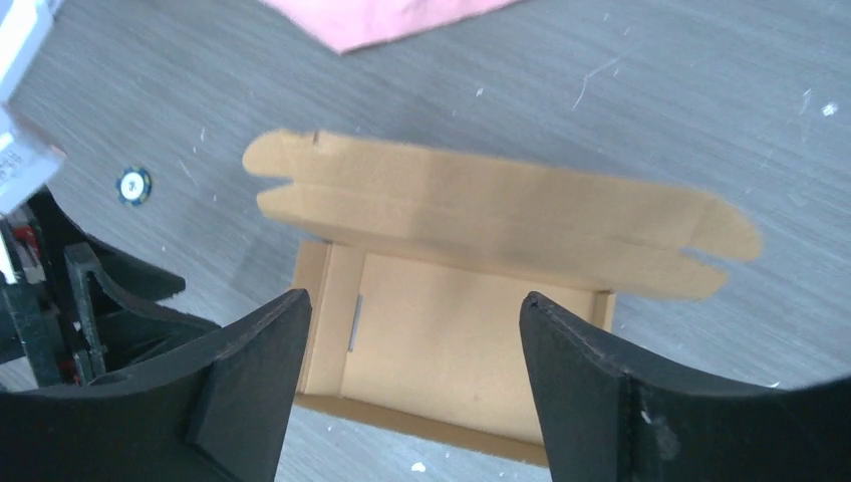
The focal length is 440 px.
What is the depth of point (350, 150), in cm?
21.2
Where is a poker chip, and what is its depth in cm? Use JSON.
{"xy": [133, 181], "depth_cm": 43.7}
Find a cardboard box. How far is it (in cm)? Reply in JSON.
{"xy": [456, 231], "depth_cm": 22.5}
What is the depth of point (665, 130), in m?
0.344
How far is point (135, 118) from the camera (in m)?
0.445
